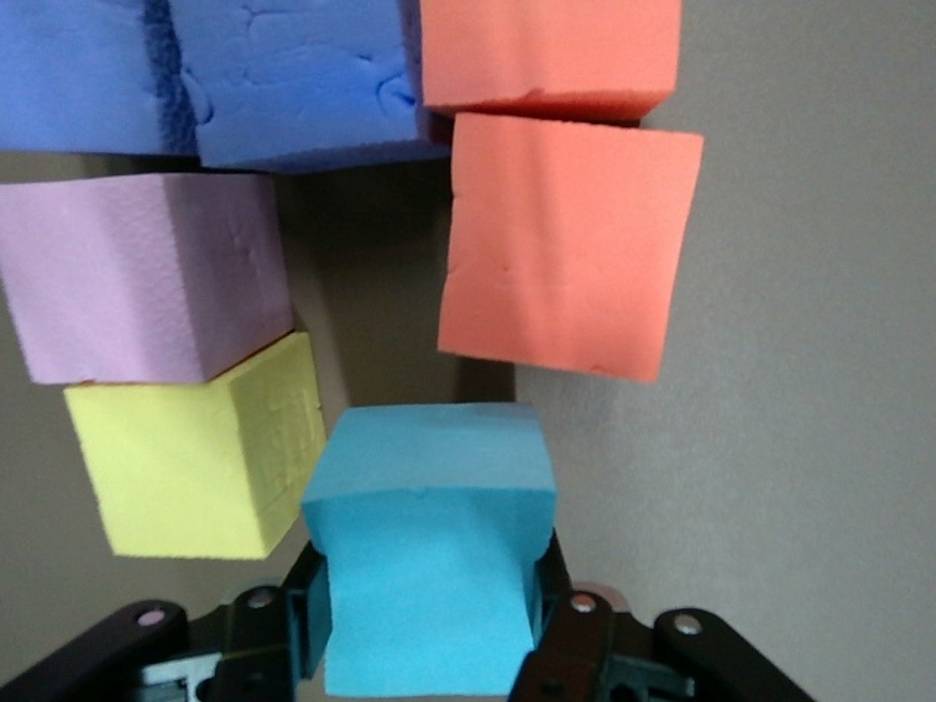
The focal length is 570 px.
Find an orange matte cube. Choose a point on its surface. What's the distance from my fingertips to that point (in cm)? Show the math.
Where the fingertips would meet: at (437, 571), depth ≈ 16.4 cm
Orange matte cube: at (571, 212), depth ≈ 13.7 cm
Ahead = object depth - fingertip depth = 13.7 - 16.4 = -2.7 cm
Right of the fingertips ≈ 3.4 cm
Down from the fingertips ≈ -9.7 cm
Distance = sqrt(ahead^2 + right^2 + down^2) = sqrt((-2.7)^2 + 3.4^2 + (-9.7)^2) = 10.6 cm
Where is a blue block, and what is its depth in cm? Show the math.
Position in the image: (303, 87)
Edges: (186, 86), (420, 86)
Apparent size = 420 - 186 = 234 px
Actual size ≈ 6.1 cm
Distance from the camera = focal length * actual size / apparent size = 570 * 6.1 / 234 = 14.9 cm
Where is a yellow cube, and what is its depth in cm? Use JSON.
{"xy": [199, 468], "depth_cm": 17.8}
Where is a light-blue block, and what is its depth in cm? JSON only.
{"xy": [430, 497], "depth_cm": 12.8}
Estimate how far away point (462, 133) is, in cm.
13.6
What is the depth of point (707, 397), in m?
0.20
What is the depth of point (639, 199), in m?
0.14
